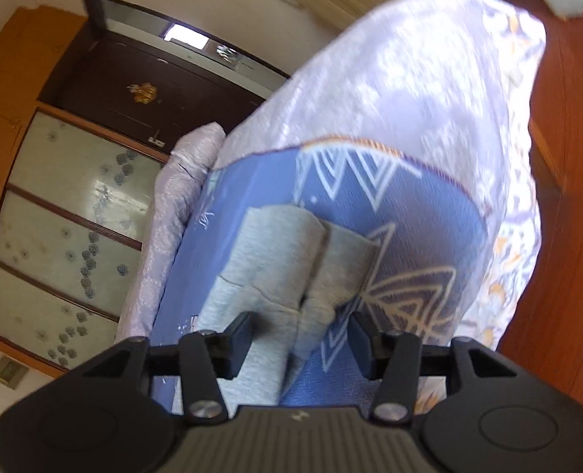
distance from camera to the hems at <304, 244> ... 0.15m
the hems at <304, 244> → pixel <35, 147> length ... 2.67m
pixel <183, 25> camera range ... 1.73m
